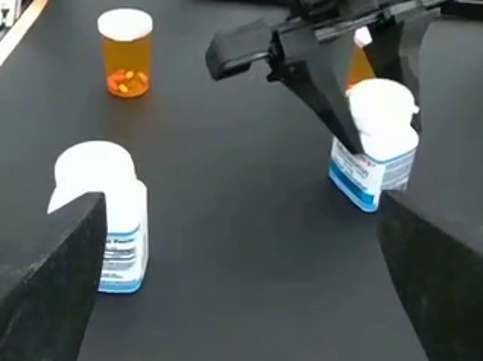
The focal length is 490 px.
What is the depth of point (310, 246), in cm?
31.9
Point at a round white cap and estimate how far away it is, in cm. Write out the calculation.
Position in the image: (94, 163)
Opposite edges: (55, 170), (130, 157)
Apparent size = √((130 − 55)² + (170 − 157)²) = 76 px
Real size ≈ 3.8 cm
Depth = focal length × real size / apparent size = 490 × 3.8 / 76 = 24.5 cm
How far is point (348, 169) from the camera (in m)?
0.329
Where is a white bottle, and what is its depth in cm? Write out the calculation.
Position in the image: (368, 173)
Opposite edges: (358, 204), (393, 80)
Apparent size = √((393 − 358)² + (204 − 80)²) = 129 px
Real size ≈ 8.7 cm
Depth = focal length × real size / apparent size = 490 × 8.7 / 129 = 33.0 cm
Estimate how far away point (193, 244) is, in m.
0.316
